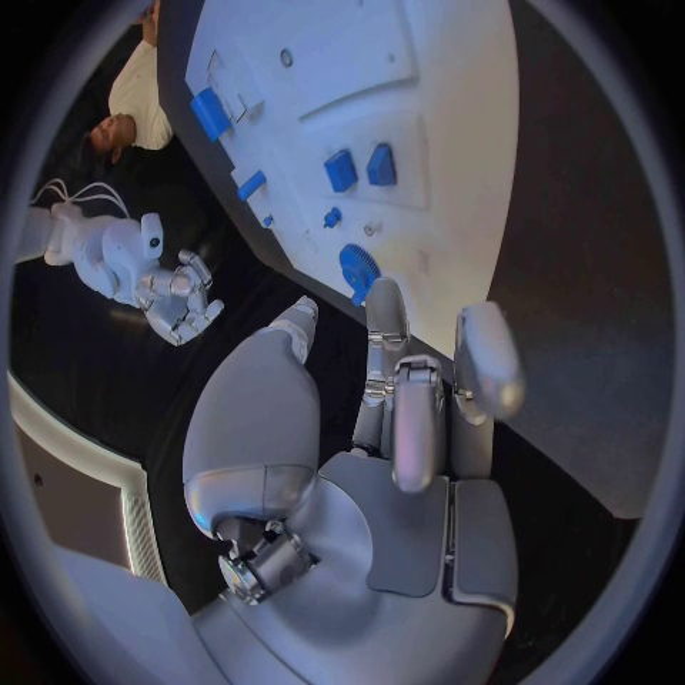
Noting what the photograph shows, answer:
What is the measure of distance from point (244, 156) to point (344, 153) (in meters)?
0.21

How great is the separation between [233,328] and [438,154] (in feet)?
3.17

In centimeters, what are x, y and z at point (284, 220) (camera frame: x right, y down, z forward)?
(-9.6, -15.6, 27.5)

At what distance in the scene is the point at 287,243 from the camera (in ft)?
1.14

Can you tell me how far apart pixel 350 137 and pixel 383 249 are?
0.305 ft

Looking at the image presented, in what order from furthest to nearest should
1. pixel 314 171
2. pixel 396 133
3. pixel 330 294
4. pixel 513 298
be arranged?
pixel 330 294 → pixel 314 171 → pixel 513 298 → pixel 396 133

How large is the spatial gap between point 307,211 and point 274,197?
0.211 feet

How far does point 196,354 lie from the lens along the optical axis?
85.7 cm

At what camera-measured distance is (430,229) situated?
129 millimetres

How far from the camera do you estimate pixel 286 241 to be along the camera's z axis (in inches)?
13.59

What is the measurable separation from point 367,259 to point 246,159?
0.754ft

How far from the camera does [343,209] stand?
180 millimetres

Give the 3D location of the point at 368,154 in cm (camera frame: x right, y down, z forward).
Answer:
(1.7, -10.5, 10.9)

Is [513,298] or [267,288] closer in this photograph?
[513,298]

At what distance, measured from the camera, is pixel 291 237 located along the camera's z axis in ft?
1.04

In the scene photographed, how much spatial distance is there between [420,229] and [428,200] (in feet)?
0.08

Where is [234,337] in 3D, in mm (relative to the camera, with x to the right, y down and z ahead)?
(-517, -20, 816)

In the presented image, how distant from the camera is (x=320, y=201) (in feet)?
0.64

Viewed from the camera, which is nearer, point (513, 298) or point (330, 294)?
point (513, 298)

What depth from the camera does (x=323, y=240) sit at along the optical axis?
9.99 inches

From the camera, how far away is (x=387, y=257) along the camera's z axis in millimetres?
189

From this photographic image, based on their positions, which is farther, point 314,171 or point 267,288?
point 267,288

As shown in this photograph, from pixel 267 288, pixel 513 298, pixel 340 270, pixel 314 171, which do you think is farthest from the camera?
pixel 267 288
